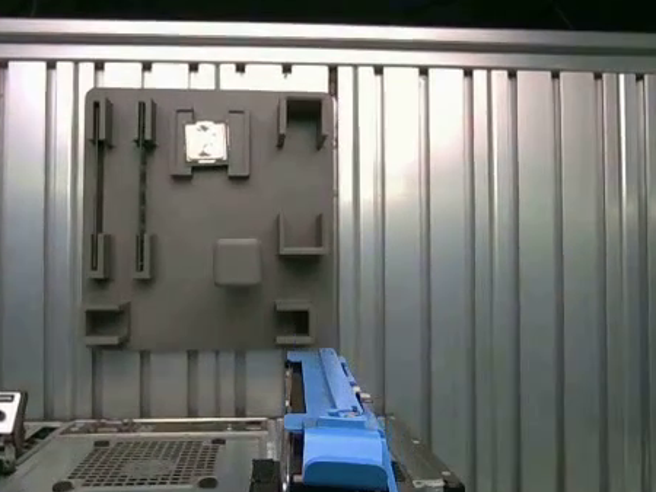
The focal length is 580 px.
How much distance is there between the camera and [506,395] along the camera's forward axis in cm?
50.6

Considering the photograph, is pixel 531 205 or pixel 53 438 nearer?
pixel 53 438

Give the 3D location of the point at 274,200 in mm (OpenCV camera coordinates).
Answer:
(-45, -38, 481)

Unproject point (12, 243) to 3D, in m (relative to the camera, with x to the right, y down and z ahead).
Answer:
(-0.263, -0.002, 0.465)

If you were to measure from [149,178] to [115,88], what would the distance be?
0.08m

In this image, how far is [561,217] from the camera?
0.52 metres

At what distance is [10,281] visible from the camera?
1.519ft

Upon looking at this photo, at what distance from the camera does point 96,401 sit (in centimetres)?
46.6

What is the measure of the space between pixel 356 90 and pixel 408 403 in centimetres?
27.4

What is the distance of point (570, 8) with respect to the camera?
4.630 ft

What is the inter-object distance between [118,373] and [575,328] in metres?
0.40

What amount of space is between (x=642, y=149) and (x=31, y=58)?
21.28 inches

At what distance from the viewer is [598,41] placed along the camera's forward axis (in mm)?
527

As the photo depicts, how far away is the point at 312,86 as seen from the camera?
50.0cm

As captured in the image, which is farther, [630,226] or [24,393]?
[630,226]

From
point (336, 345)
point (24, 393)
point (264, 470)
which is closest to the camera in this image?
point (264, 470)

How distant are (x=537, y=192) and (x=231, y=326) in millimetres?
291

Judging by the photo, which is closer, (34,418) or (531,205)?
(34,418)

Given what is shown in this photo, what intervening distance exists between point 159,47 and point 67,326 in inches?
9.78

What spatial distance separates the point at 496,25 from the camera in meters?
1.39

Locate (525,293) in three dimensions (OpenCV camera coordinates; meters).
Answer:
(0.172, 0.042, 0.513)

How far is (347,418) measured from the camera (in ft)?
0.45

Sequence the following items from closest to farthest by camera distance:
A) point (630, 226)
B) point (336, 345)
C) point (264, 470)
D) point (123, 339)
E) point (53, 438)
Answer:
point (264, 470) → point (53, 438) → point (123, 339) → point (336, 345) → point (630, 226)
